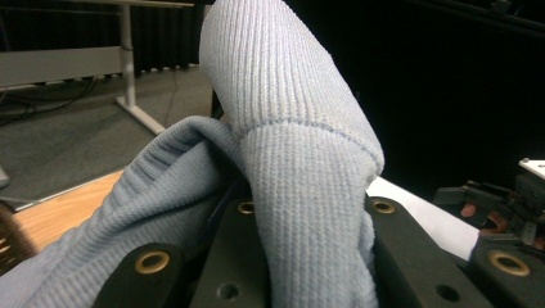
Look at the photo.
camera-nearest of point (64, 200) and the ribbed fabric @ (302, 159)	ribbed fabric @ (302, 159)
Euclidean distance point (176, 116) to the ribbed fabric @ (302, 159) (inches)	75.6
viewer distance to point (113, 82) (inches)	79.2
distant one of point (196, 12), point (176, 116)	point (196, 12)
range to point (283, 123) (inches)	2.4
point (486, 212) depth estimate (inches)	15.3
